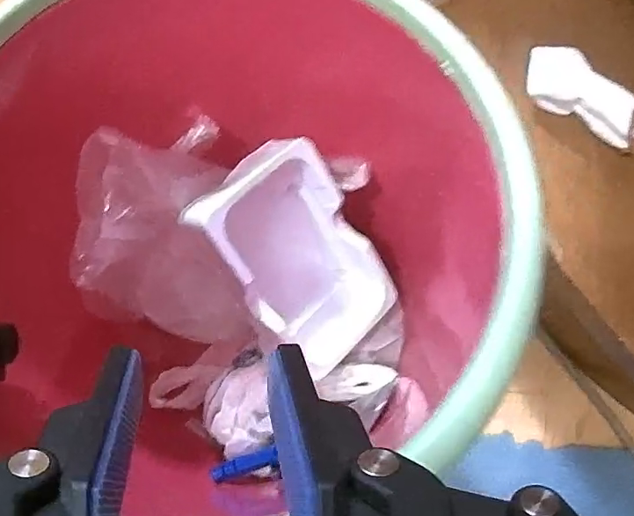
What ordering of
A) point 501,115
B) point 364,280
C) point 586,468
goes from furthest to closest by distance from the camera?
1. point 586,468
2. point 364,280
3. point 501,115

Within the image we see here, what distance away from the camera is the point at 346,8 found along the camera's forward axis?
0.219 m

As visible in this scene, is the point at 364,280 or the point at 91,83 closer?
the point at 91,83

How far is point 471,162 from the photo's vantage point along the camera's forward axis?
8.08 inches

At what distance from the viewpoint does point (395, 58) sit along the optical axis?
0.728ft

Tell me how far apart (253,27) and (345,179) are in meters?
0.095

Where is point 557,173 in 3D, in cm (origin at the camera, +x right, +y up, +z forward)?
(15.6, 5.0, 31.9)

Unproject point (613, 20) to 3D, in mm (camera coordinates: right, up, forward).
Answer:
(251, 181, 363)

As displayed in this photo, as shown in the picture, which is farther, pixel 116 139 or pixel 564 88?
pixel 564 88

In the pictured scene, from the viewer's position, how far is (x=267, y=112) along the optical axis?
11.81 inches

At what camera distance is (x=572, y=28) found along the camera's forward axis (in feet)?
1.178

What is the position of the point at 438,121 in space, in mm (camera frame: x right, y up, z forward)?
(53, 56, 221)

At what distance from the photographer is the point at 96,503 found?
0.071 metres

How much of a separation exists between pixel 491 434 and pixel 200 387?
21.8 centimetres

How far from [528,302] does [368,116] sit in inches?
5.96

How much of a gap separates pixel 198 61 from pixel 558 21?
0.920ft

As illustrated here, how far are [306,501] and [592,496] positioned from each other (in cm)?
39.3

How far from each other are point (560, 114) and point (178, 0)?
9.99 inches

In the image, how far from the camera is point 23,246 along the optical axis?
0.845ft

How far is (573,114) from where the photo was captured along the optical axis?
1.092ft

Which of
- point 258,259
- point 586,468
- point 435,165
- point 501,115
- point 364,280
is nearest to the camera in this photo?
point 501,115

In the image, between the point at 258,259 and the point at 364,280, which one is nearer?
the point at 258,259

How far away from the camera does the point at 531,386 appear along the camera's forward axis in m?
0.394
